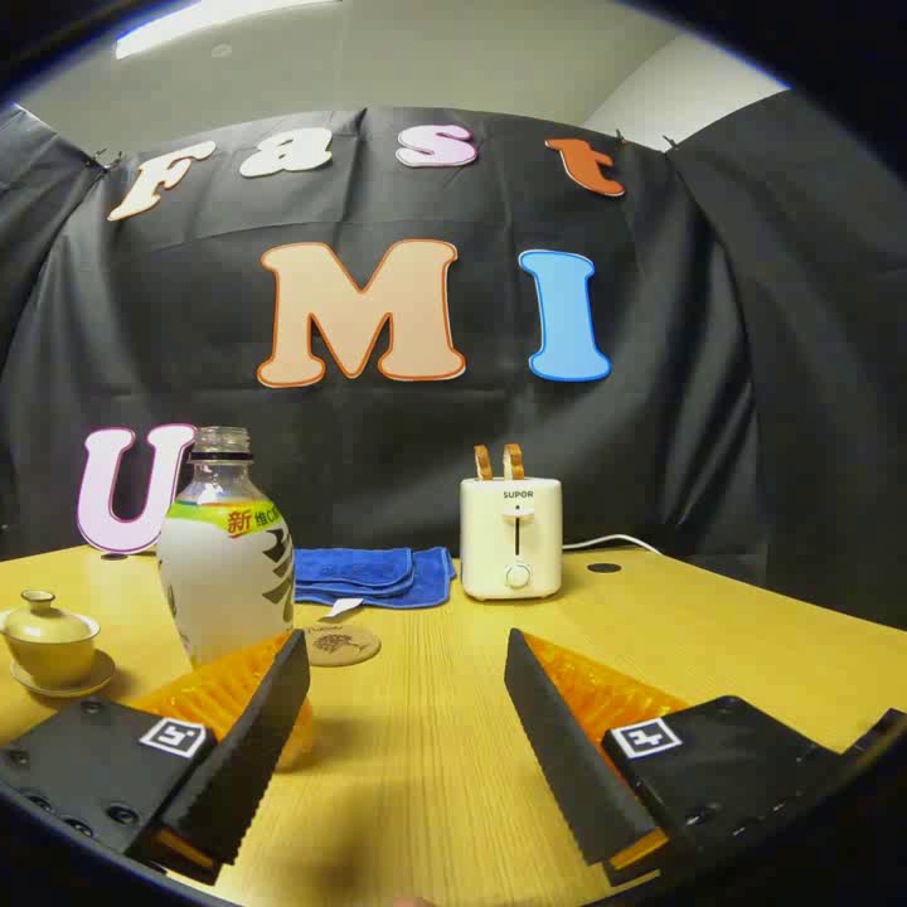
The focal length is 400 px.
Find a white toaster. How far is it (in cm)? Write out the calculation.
Position in the image: (510, 534)
Edge pixels: (460, 538), (562, 538)
Size in pixels = 562 - 460 = 102 px
Actual size ≈ 12.0 cm
Distance from the camera = focal length · actual size / size in pixels = 400 · 12.0 / 102 = 47.1 cm
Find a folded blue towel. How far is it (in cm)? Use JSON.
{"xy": [363, 573], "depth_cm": 51.9}
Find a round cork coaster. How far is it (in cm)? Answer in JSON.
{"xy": [342, 645], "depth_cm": 33.5}
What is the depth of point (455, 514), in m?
0.68
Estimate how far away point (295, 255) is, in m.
0.66
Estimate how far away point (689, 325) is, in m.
0.61
